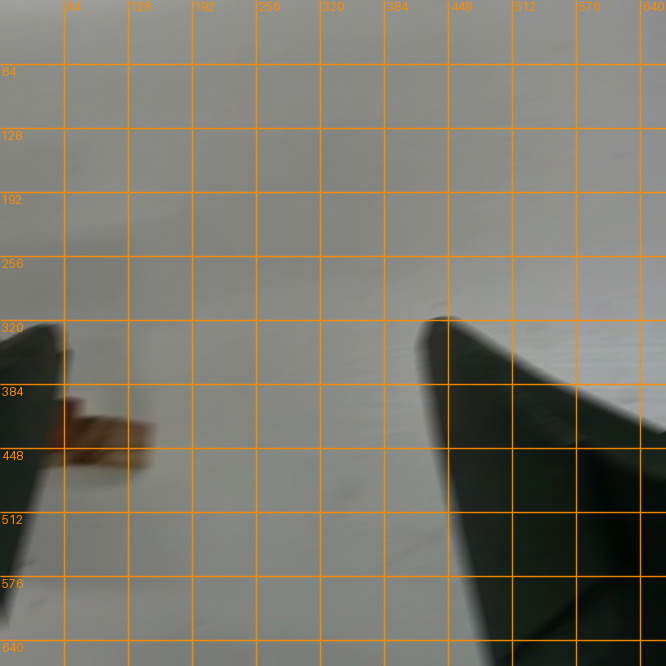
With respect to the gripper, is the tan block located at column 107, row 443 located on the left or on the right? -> left
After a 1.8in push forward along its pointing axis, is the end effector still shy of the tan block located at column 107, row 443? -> yes
